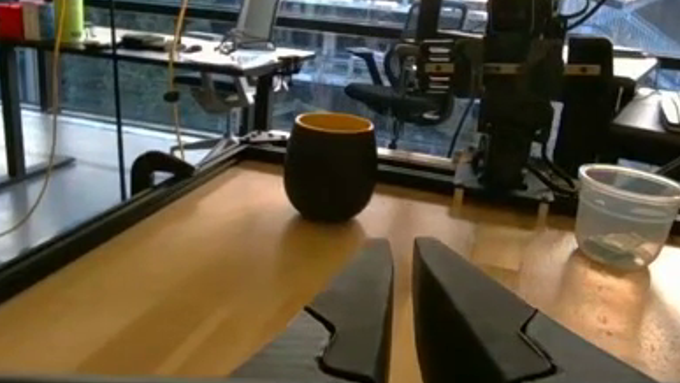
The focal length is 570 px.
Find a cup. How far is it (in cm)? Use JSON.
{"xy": [331, 150], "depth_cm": 59.3}
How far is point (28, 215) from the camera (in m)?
2.550
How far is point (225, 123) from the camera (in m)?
3.442
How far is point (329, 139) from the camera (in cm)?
59.0
